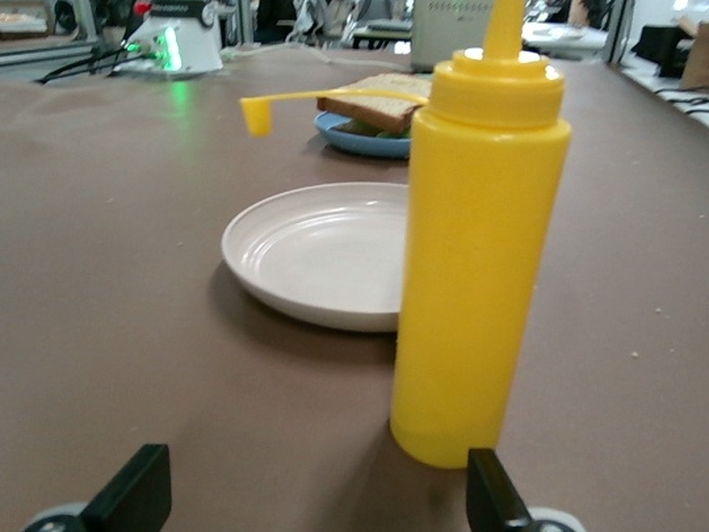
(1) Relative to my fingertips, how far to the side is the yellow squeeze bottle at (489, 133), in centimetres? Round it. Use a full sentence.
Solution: Seen from the wrist camera, the yellow squeeze bottle at (489, 133) is offset from the fingertips by 5 centimetres to the right.
